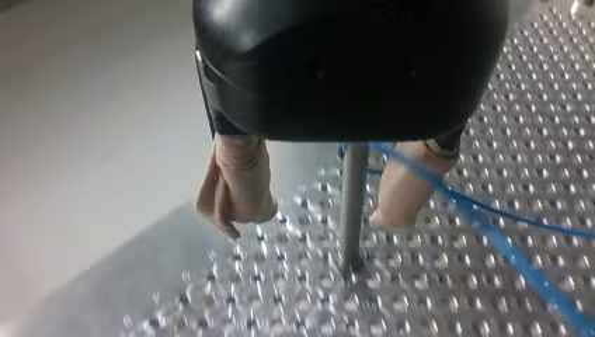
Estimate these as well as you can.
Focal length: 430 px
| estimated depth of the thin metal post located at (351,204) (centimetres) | 22 |
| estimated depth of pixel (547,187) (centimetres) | 30 |
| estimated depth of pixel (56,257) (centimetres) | 28 |
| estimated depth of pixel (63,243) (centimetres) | 29 |
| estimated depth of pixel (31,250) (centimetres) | 28 |
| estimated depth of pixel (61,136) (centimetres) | 36 |
